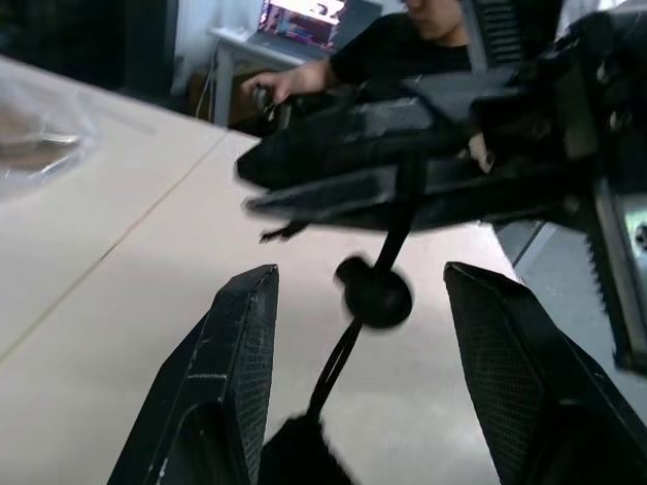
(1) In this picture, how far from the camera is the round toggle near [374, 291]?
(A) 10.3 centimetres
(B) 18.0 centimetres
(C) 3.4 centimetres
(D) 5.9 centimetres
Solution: A
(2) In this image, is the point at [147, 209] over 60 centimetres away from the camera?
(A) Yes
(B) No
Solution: B
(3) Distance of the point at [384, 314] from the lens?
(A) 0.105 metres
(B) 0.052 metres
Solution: A
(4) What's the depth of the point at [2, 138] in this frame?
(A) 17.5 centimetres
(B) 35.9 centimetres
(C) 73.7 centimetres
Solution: B
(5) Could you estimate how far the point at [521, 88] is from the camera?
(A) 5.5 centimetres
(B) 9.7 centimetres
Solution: B
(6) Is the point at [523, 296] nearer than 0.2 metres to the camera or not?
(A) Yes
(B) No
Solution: A
